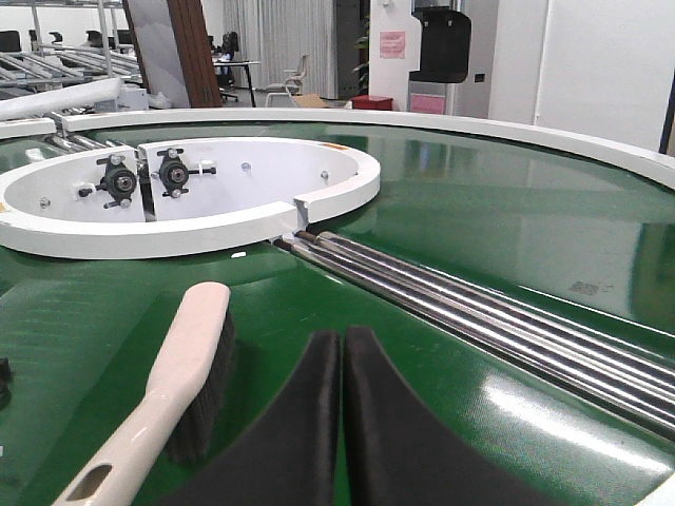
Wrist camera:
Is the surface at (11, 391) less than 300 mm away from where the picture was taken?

no

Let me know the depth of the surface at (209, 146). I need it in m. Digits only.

1.137

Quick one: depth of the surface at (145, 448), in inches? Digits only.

9.6

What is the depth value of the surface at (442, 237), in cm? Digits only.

69.9

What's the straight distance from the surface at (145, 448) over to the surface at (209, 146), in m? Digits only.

0.960

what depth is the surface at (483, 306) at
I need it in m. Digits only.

0.521

